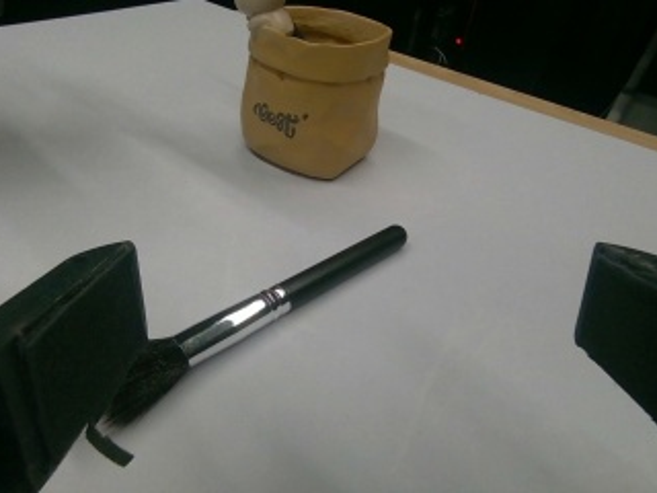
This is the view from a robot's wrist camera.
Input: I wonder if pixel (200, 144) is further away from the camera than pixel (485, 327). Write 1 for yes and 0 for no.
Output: 1
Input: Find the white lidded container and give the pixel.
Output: not in this picture
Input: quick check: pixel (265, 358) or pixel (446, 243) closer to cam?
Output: pixel (265, 358)
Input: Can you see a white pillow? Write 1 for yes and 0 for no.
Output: 0
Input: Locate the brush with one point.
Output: (280, 298)
